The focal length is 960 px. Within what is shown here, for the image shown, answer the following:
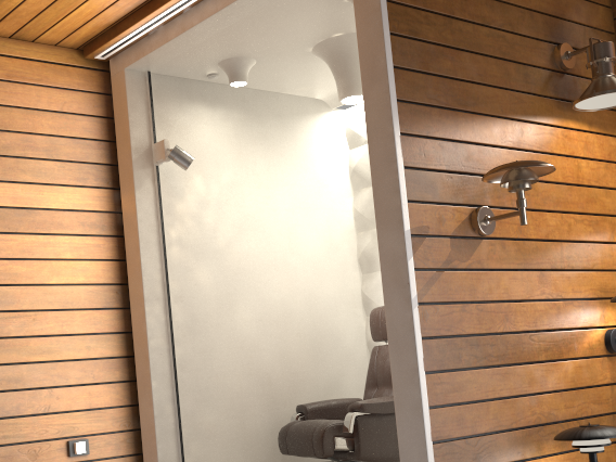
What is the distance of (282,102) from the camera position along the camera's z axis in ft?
19.9

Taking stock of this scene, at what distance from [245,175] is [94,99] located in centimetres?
99

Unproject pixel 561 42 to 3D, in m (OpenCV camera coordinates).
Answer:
(1.18, -0.88, 4.74)

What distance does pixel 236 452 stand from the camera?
532 centimetres

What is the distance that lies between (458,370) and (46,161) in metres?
2.50

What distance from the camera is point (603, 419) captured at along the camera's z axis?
4.46m

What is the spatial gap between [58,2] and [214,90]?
123cm

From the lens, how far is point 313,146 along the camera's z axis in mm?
6169

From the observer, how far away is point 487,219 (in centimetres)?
405

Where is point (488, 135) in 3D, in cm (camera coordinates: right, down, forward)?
(77, -40, 423)

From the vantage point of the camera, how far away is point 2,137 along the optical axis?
4.92 meters

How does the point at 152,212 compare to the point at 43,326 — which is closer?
the point at 43,326

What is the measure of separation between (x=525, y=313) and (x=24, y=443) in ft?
8.25

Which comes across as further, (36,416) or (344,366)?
(344,366)

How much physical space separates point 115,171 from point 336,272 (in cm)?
158

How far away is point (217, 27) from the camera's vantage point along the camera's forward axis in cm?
488

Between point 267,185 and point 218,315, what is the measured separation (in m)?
0.90

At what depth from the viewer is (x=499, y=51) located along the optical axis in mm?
4385

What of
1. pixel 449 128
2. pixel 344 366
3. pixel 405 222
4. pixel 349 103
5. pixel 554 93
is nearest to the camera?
pixel 405 222

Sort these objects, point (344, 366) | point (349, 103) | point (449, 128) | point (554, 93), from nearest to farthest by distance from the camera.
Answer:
point (449, 128) → point (554, 93) → point (349, 103) → point (344, 366)

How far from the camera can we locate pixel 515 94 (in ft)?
14.5

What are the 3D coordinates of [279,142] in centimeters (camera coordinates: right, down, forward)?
(-18, -54, 597)

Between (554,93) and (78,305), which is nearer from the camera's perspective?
(554,93)
